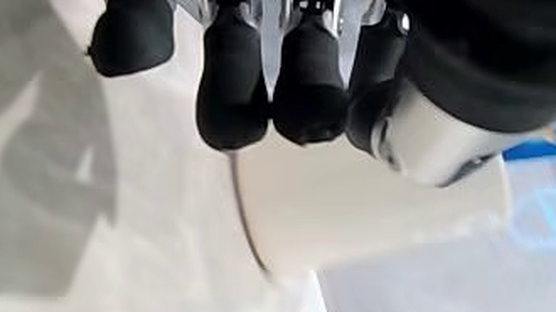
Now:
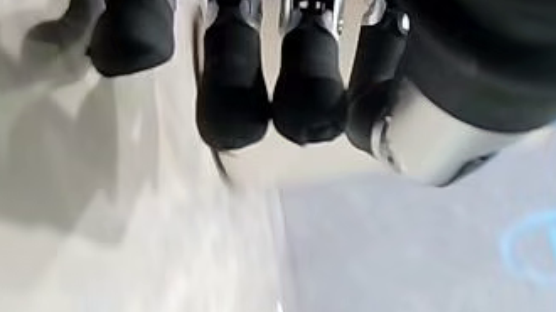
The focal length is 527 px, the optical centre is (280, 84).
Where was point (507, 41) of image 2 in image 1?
on the gripper
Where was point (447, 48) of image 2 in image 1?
on the gripper
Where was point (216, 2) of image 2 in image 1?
on the gripper
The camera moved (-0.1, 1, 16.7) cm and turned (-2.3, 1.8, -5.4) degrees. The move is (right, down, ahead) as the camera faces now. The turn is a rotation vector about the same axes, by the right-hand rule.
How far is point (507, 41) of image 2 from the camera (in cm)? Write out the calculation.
In image 1: it moves with the camera, so can't triangulate
Estimated depth ≈ 6.3 cm
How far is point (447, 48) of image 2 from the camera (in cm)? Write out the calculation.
In image 1: it moves with the camera, so can't triangulate
Estimated depth ≈ 7.0 cm
